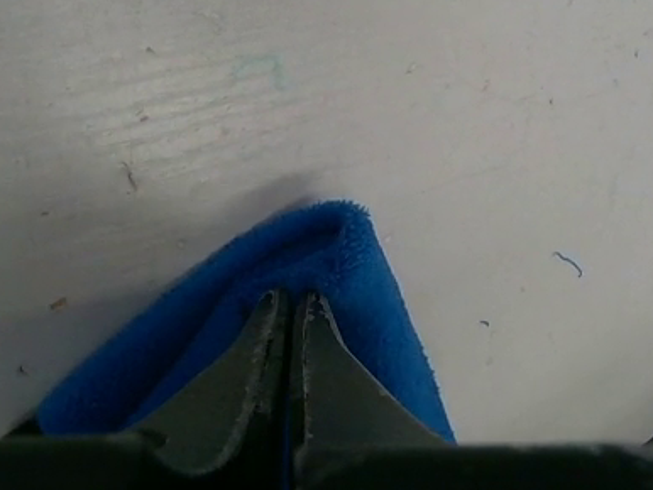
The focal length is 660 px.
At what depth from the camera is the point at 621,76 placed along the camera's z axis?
0.729ft

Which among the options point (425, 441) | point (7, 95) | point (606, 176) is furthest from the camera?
point (606, 176)

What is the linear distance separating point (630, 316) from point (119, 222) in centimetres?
23.2

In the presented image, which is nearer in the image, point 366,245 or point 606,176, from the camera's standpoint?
point 366,245

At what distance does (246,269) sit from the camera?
15.4cm

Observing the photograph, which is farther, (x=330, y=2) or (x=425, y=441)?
(x=330, y=2)

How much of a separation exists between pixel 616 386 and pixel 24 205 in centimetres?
26.7

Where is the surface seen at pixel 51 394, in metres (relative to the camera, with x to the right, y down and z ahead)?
(-0.059, 0.032, 0.143)

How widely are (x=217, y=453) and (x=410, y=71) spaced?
0.125 m

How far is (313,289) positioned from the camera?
144mm

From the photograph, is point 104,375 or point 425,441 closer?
point 425,441

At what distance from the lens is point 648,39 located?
224 mm

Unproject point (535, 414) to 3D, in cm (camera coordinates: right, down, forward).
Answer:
(8.3, 6.7, 26.7)

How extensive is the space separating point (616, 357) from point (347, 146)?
0.190m

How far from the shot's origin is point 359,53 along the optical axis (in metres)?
0.157

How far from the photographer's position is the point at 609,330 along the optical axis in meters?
0.278

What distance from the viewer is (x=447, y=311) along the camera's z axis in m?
0.211

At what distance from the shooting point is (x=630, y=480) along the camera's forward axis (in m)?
0.034

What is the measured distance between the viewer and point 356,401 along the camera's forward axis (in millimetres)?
87

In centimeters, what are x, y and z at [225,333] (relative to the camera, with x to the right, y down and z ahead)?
(-2.2, 2.0, 14.9)

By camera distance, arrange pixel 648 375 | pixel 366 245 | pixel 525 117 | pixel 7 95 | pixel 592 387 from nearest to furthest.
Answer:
pixel 7 95
pixel 366 245
pixel 525 117
pixel 592 387
pixel 648 375

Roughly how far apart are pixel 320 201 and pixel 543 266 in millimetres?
105

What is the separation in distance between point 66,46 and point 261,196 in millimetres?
55
